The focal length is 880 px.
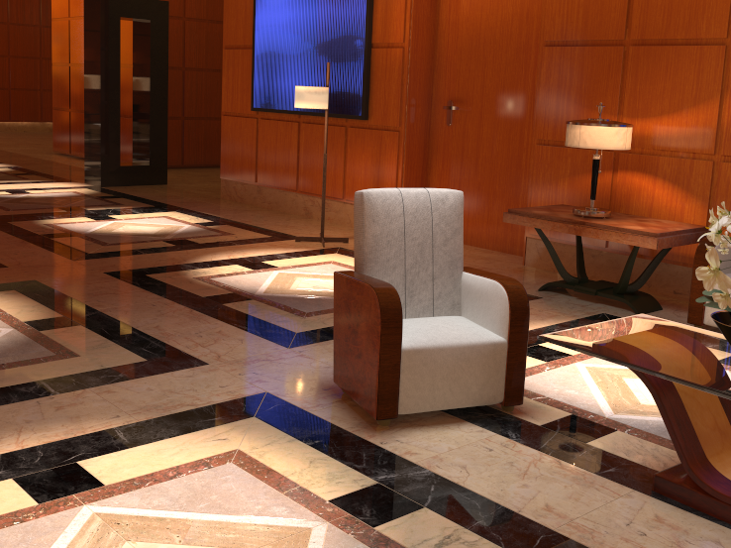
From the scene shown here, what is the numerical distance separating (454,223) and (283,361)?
3.87 ft

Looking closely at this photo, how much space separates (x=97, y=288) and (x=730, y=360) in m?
4.20

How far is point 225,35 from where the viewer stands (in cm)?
1052

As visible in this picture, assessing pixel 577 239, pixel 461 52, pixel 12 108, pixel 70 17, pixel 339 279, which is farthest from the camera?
pixel 12 108

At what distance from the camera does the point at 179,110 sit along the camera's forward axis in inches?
563

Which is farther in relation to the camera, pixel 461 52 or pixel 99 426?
pixel 461 52

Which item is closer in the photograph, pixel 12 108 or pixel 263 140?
pixel 263 140

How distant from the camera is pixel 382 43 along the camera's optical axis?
8.53 metres

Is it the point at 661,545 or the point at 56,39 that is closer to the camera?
the point at 661,545

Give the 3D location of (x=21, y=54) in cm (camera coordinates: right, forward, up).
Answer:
(-863, 2177, 549)

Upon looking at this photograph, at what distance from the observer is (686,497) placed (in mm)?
3189

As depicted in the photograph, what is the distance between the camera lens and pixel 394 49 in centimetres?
838

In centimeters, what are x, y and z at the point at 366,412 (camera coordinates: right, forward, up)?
(1, 395, -62)

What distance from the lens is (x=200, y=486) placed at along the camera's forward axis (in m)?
3.17

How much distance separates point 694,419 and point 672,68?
3754mm

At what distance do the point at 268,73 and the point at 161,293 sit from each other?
4.59 m

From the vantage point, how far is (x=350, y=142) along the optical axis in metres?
9.01

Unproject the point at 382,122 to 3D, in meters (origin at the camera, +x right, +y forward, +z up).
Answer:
(0.17, 8.62, 1.50)

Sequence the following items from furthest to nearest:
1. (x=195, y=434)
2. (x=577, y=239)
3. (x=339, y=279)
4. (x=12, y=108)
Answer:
(x=12, y=108) > (x=577, y=239) > (x=339, y=279) > (x=195, y=434)

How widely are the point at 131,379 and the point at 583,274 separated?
11.8 feet

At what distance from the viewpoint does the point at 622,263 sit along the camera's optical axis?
269 inches

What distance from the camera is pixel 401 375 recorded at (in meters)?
3.75

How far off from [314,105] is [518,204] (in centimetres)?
204
